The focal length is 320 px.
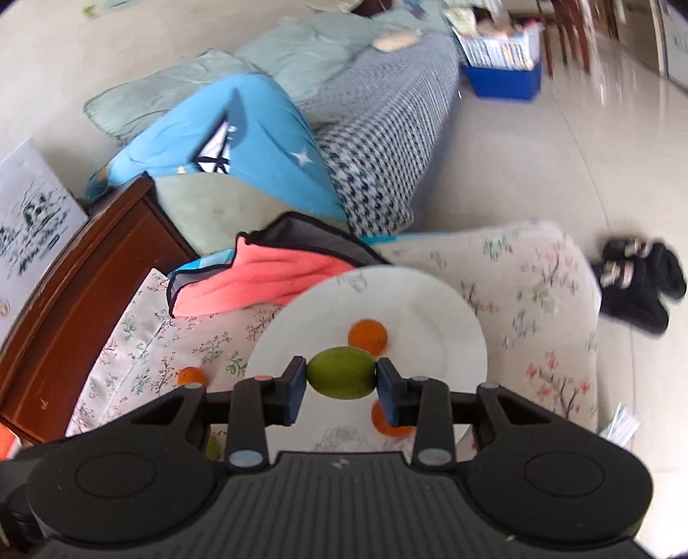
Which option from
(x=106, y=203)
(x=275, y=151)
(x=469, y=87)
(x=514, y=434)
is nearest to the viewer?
(x=514, y=434)

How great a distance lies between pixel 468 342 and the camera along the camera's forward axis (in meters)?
0.223

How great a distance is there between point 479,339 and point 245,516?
0.213 metres

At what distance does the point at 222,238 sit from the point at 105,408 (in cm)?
33.5

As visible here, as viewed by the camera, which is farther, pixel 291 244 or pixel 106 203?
pixel 106 203

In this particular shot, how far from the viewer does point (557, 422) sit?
6.0 cm

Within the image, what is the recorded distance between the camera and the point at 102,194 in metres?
0.533

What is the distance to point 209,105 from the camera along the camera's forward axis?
12.20 inches

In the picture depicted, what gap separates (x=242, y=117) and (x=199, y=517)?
0.366 metres

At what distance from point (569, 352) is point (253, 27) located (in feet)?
4.968

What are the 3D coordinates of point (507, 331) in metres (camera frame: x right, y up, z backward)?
(0.134, -0.033, -0.228)

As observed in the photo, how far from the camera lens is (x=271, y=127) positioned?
1.050ft

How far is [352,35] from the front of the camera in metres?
1.192

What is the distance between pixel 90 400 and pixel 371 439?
0.417 metres

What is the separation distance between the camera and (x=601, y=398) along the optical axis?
0.383 metres

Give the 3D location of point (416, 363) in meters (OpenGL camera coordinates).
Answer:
(0.060, -0.056, -0.238)

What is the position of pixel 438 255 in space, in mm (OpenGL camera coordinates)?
(100, 34, -310)

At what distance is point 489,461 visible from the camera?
0.052 m

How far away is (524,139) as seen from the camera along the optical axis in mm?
954

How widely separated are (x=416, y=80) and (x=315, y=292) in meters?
0.796

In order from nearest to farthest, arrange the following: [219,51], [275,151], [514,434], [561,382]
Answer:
[514,434]
[561,382]
[275,151]
[219,51]

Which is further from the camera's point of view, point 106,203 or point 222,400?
point 106,203

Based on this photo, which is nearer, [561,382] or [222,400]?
[222,400]
